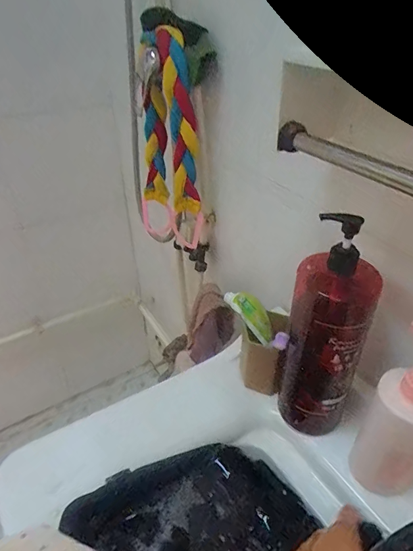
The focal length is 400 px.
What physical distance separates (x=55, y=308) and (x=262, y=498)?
1.018m

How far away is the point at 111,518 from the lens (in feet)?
1.440

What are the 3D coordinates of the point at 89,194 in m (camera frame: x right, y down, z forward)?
(-0.336, -0.231, 1.146)

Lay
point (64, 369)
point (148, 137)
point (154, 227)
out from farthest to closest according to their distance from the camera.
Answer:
1. point (64, 369)
2. point (154, 227)
3. point (148, 137)

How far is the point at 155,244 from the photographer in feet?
4.609

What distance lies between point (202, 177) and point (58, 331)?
0.866m

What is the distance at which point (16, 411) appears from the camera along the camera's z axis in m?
1.428

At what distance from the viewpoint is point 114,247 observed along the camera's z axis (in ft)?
4.346

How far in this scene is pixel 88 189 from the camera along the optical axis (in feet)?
3.715

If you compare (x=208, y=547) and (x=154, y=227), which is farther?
(x=154, y=227)

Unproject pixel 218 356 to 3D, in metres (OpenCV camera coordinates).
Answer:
(0.019, 0.132, 0.649)

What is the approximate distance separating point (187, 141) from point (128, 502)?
0.533 metres

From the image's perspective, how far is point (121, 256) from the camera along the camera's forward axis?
4.458 ft

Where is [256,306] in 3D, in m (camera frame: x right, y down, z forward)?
(0.072, 0.044, 0.581)

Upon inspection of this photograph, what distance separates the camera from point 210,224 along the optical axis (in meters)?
0.783

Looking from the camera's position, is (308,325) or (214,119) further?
(214,119)

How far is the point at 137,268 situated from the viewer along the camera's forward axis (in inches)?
55.77

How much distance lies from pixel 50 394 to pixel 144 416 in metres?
1.005

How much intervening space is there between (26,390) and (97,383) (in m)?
0.265

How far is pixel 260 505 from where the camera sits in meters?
0.473

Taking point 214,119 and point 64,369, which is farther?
point 64,369

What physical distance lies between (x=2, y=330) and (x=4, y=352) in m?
0.086

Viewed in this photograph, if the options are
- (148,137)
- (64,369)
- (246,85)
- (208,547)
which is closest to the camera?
(208,547)
